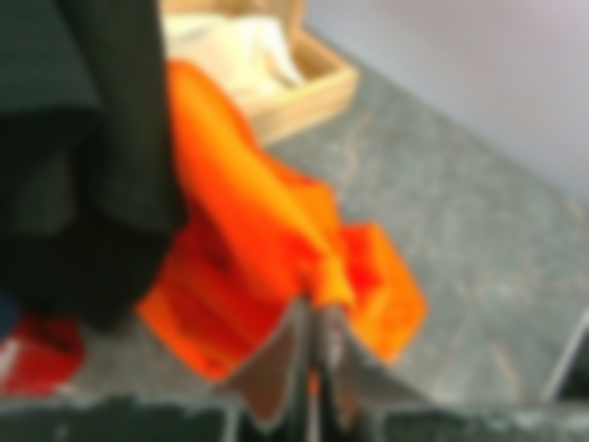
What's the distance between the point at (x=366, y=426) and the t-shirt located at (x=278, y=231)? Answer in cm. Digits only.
13.2
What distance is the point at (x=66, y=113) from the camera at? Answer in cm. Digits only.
14.3
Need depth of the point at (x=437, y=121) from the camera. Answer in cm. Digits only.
65.4
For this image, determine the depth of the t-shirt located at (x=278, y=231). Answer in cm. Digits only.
16.4
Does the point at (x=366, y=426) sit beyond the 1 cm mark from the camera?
yes
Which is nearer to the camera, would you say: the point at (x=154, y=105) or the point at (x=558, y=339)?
point at (x=154, y=105)
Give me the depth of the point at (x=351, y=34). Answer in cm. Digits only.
77.1
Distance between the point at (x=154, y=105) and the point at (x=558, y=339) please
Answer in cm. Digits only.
43.2
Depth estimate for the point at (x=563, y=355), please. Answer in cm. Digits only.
44.0
